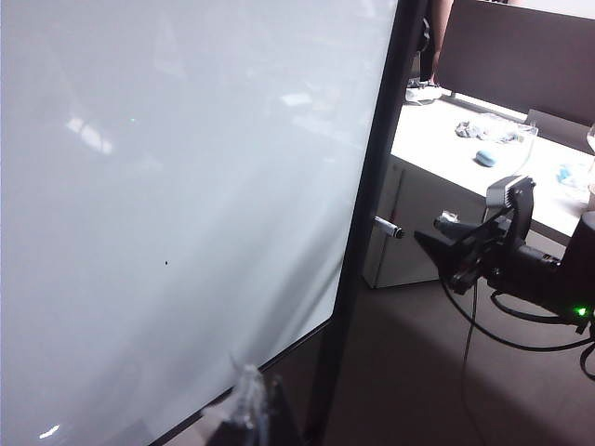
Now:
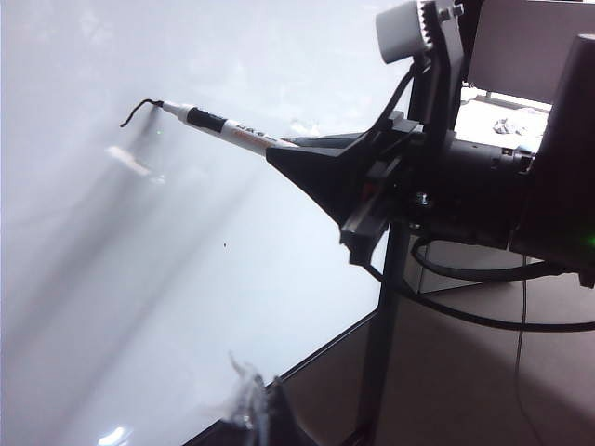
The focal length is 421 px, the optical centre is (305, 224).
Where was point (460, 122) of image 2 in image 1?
[425, 122]
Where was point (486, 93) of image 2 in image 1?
[451, 93]
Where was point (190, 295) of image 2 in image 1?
[127, 314]
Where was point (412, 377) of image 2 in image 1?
[363, 372]
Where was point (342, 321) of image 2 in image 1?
[295, 330]
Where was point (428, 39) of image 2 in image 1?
moved
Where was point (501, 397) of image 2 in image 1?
[447, 393]
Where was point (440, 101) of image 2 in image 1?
moved
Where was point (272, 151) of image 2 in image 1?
moved
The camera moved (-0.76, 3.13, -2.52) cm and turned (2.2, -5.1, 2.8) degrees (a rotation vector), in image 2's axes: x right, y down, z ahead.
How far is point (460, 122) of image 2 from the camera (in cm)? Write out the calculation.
In image 1: (425, 122)
Lens distortion: small
Without the rotation = (425, 122) rotated by (-2.2, 5.1, -2.8) degrees = (460, 129)
Shift in y = 129 - 122 = 7 px, too small to triangulate
Depth ≈ 144.9 cm
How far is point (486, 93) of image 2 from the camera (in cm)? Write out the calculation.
In image 1: (451, 93)
Lens distortion: small
Without the rotation = (451, 93) rotated by (-2.2, 5.1, -2.8) degrees = (486, 98)
Shift in y = 98 - 93 = 5 px, too small to triangulate
Depth ≈ 173.3 cm
